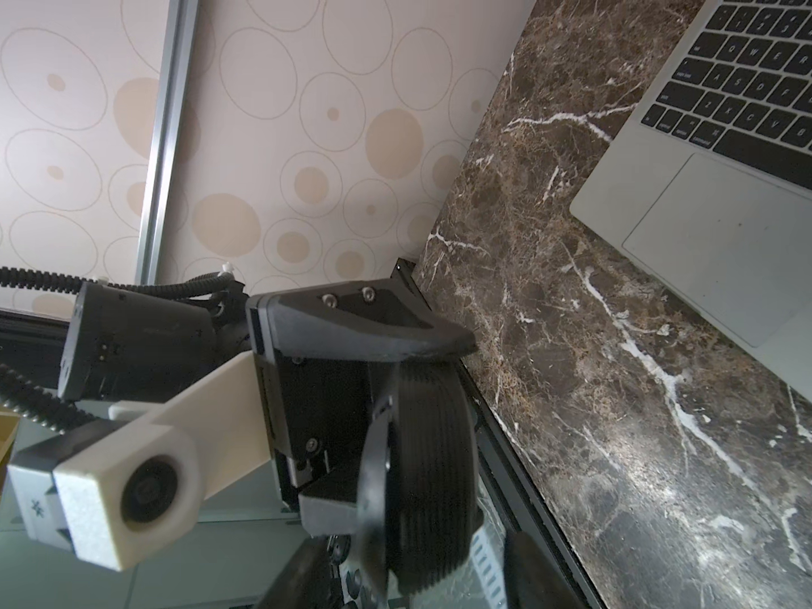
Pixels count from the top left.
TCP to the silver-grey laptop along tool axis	22 cm
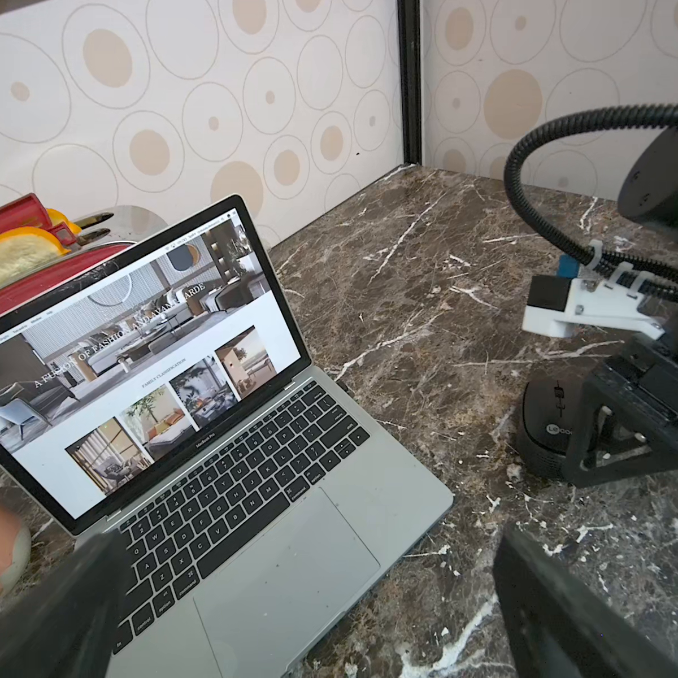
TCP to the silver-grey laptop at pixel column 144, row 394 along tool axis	25 cm
